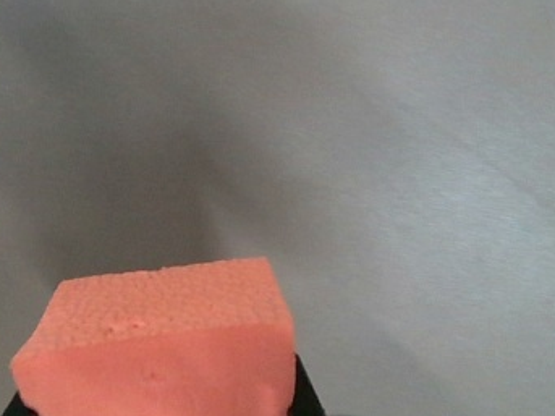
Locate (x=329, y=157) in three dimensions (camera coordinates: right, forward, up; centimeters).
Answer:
(1.9, 24.1, 1.9)

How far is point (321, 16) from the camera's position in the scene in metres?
0.231

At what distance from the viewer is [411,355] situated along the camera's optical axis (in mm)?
255

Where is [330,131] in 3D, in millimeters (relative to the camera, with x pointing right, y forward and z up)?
(20, 239, 29)

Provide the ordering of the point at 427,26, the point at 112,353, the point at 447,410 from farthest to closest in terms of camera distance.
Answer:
1. the point at 447,410
2. the point at 427,26
3. the point at 112,353

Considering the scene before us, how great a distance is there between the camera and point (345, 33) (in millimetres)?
232

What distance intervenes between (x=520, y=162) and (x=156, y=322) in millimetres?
163

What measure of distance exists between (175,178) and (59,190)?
0.049 meters

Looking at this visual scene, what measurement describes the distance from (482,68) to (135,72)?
0.427ft

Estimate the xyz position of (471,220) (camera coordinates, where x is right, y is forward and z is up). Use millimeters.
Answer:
(72, 244, -4)

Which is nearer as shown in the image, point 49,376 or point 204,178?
point 49,376

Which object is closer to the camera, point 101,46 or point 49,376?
point 49,376

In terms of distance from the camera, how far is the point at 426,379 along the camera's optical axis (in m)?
0.256

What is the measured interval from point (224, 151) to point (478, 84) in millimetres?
97

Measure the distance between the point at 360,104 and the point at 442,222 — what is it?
5.4cm

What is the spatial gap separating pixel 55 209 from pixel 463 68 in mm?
167

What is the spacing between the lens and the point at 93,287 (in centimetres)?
15.3

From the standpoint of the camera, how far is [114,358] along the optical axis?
124 millimetres

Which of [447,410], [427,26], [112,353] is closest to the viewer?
[112,353]

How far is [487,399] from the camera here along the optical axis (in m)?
0.257

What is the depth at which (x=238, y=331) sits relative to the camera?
12.6 centimetres

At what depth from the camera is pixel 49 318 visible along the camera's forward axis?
0.138m

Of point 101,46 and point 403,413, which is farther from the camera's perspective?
point 403,413
